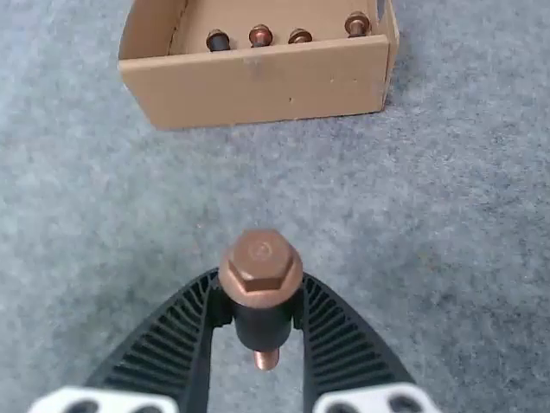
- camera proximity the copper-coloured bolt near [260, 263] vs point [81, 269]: the copper-coloured bolt near [260, 263]
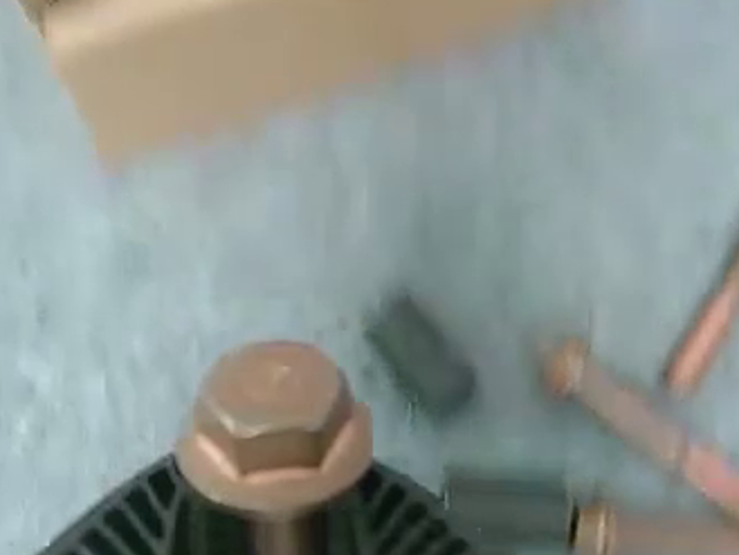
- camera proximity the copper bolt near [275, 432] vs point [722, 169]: the copper bolt near [275, 432]
